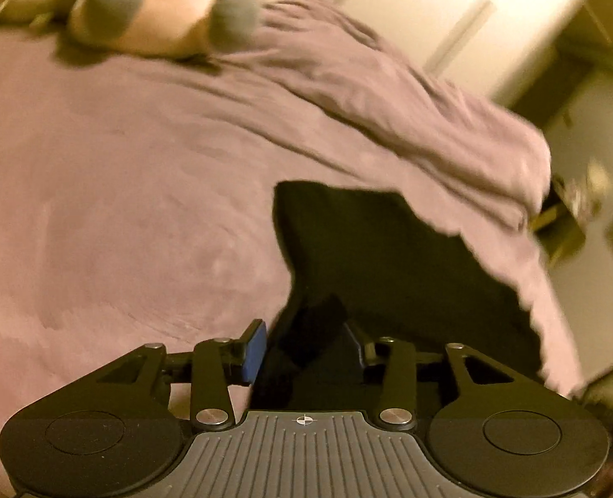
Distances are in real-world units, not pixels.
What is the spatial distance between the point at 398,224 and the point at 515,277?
14.20 inches

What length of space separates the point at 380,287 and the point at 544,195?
796 millimetres

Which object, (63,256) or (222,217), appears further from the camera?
(222,217)

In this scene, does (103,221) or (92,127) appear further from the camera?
(92,127)

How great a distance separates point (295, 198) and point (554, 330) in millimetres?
648

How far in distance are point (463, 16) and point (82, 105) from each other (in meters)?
2.23

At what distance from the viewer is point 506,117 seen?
0.71 metres

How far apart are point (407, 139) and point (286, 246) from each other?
426 mm

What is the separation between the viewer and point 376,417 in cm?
6.0

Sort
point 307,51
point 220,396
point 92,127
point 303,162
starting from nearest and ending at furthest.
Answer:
1. point 220,396
2. point 92,127
3. point 303,162
4. point 307,51

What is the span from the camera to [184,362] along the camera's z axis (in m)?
0.09

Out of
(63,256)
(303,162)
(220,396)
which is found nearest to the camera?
(220,396)

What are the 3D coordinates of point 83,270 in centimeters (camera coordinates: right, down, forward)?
(-14.8, 1.4, 16.8)

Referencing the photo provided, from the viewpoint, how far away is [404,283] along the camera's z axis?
31.9 cm

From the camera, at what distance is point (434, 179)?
2.018ft

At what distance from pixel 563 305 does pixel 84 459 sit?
2.52 m

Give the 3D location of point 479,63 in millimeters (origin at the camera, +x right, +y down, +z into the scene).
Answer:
(1206, -1286, 1634)

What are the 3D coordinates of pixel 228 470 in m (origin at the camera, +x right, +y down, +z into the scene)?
(-0.014, 0.040, 0.044)

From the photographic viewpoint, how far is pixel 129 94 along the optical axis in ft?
0.98

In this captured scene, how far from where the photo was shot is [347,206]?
0.36 meters

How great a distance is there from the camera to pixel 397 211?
0.39 m

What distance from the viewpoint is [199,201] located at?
0.855 ft

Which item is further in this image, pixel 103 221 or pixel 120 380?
pixel 103 221
